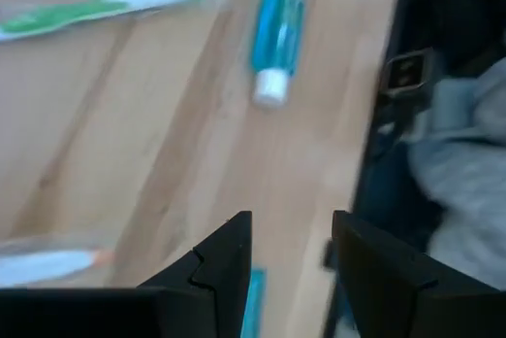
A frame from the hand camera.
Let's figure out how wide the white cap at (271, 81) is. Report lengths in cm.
2.2
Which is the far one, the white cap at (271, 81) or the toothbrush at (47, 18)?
white cap
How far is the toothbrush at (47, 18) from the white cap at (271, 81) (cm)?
13.1
